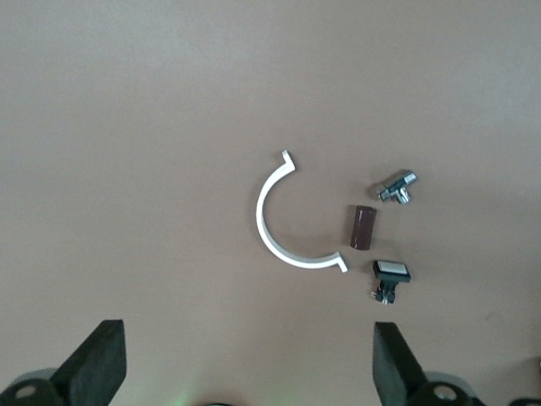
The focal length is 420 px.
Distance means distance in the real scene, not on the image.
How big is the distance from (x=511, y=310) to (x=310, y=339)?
31.7 cm

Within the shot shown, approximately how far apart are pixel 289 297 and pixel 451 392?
0.574m

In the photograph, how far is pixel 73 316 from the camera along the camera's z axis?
0.698m

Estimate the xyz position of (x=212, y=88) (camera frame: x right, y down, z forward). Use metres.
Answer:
(-0.083, -0.164, 0.598)

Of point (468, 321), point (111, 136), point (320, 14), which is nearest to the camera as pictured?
point (320, 14)

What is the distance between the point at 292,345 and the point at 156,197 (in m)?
0.321

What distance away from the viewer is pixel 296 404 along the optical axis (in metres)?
0.718

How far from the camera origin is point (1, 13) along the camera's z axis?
0.587m

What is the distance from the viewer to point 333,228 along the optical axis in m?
0.640

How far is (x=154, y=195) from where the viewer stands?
64.2 centimetres

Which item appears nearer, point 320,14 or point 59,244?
point 320,14

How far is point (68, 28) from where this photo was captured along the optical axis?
588 millimetres

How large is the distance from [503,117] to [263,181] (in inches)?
13.96

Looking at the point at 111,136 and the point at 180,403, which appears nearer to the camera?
the point at 111,136

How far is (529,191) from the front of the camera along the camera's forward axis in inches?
24.07

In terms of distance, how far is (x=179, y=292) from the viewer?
26.71 inches

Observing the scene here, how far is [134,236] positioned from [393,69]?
1.505 feet

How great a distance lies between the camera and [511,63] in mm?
570

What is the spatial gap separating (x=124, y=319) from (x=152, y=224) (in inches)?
6.75

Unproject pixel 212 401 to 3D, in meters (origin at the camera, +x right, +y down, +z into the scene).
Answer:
(-0.098, 0.334, 0.724)

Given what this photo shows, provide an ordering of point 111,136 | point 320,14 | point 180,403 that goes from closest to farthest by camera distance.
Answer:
point 320,14 → point 111,136 → point 180,403

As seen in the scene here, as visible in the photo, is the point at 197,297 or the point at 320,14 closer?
the point at 320,14

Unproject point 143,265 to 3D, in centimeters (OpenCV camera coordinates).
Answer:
(-20.1, 9.7, 67.0)
